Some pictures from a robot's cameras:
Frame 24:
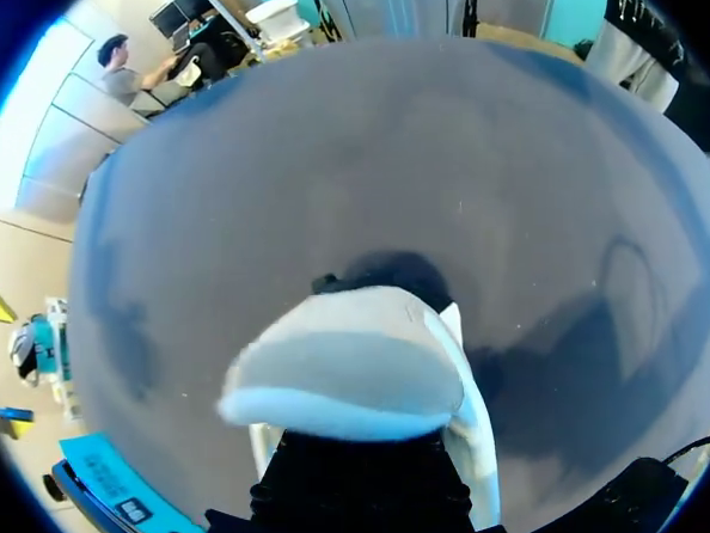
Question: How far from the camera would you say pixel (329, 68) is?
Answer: 8.1 in

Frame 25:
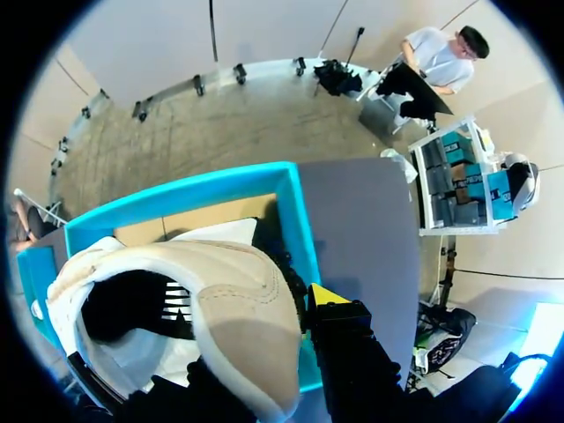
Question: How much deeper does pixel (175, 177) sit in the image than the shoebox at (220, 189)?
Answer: 30.3 in

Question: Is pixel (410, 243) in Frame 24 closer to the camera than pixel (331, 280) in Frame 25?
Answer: yep

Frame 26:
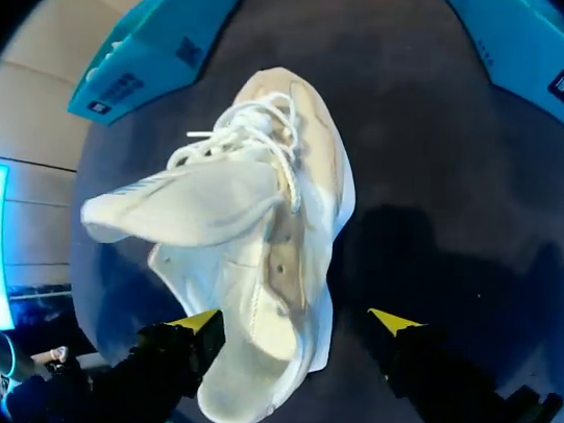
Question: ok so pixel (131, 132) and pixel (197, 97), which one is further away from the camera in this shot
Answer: pixel (131, 132)

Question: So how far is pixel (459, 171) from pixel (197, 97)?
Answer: 13.3 in

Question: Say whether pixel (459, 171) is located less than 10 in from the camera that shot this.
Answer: yep

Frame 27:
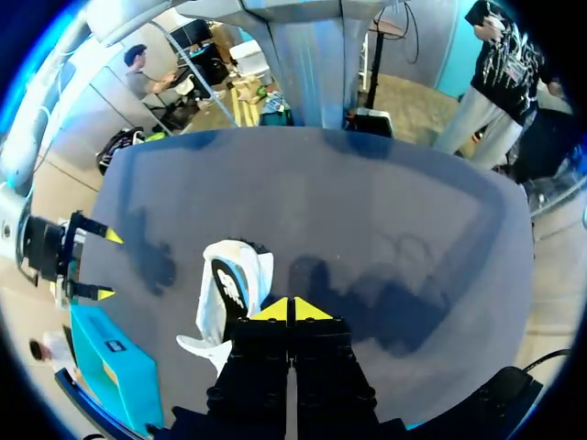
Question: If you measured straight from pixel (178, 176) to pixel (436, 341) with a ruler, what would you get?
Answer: 27.5 in

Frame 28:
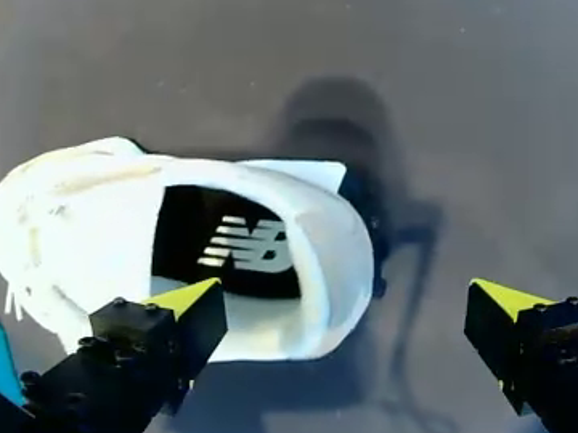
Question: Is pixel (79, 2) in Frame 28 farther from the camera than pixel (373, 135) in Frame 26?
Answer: yep

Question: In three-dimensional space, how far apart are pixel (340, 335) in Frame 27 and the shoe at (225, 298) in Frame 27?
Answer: 9.0 in

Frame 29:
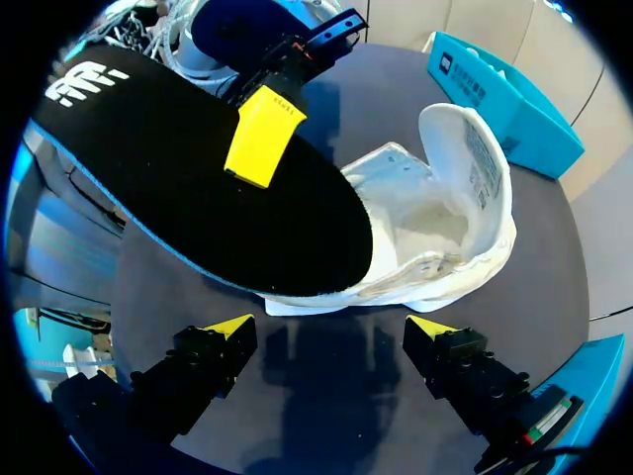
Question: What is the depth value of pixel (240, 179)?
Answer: 3.0 in

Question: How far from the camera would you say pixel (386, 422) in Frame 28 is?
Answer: 9.2 in

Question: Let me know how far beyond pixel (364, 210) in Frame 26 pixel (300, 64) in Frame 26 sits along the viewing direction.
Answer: 1.5 in

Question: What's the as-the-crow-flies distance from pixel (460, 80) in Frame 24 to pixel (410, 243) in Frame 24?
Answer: 6.6 in

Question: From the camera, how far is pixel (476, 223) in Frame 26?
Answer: 5.6 in

